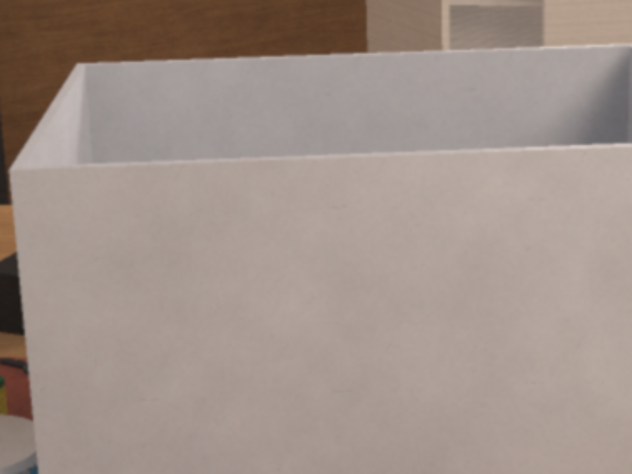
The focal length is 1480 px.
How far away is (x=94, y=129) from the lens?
1008 millimetres

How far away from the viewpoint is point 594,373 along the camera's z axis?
796 mm

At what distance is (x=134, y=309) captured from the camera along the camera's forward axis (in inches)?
30.65

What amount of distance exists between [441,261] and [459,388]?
7.3cm

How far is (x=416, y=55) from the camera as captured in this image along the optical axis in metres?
0.997

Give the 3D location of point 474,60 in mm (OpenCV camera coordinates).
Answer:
(107, -119, 999)

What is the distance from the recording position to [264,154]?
3.334 feet

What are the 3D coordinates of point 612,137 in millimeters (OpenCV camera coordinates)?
(205, -68, 1018)

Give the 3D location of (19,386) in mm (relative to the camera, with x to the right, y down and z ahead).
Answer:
(-206, 104, 1040)

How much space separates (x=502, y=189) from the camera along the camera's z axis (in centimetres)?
76.2

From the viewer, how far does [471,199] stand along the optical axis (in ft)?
2.505

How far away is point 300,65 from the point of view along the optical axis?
997 mm

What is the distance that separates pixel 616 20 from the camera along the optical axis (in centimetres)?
257.2

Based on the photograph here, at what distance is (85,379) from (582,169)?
283 millimetres
